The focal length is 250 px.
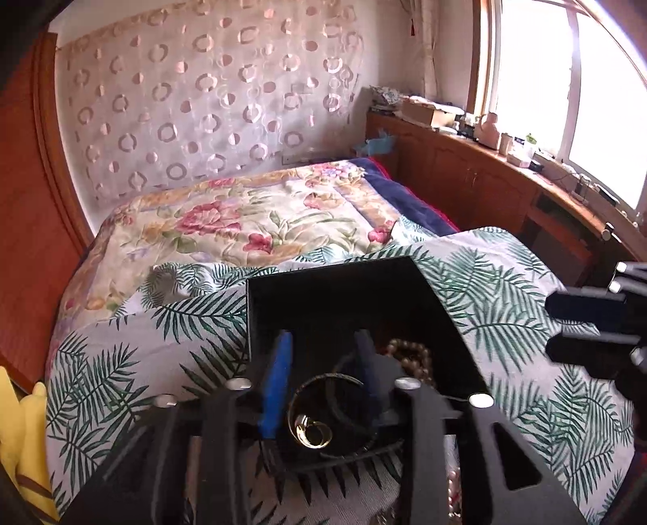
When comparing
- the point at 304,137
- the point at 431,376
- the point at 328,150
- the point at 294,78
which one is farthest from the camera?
the point at 328,150

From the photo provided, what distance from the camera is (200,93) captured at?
4.023 ft

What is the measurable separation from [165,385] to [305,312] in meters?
0.137

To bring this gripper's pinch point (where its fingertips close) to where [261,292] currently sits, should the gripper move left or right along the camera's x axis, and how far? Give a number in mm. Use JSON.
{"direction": "left", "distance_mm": 44}

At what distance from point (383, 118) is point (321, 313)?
2.008 m

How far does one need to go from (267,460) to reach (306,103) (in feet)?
6.718

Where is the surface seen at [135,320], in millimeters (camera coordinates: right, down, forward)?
(-197, 47, 204)

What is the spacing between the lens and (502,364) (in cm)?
17.6

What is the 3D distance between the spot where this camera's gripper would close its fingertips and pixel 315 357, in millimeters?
62

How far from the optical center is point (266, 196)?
1.015m

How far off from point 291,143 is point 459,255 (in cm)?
185.5

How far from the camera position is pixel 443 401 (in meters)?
0.066

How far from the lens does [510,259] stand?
284 mm

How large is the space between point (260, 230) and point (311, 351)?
69.4cm

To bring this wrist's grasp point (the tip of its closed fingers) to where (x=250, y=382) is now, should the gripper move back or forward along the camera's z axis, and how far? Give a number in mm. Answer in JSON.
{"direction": "back", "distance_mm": 52}

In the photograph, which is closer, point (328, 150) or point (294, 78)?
point (294, 78)

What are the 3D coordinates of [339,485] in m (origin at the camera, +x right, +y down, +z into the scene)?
(0.010, 0.137, 0.118)

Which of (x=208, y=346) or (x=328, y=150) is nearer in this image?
(x=208, y=346)

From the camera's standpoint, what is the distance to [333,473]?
12.5cm

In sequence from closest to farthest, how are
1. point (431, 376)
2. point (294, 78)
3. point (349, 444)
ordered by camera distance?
1. point (349, 444)
2. point (431, 376)
3. point (294, 78)

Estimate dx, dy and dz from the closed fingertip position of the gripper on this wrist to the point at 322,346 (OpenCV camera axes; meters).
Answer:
(0.000, 0.022, 0.062)

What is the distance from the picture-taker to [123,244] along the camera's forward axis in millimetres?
717

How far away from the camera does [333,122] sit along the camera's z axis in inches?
68.96

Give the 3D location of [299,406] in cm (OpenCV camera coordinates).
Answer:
(-1.6, 8.9, 15.1)

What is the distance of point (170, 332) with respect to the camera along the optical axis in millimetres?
198

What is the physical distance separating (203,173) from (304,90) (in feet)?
3.299

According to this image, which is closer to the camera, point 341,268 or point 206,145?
point 341,268
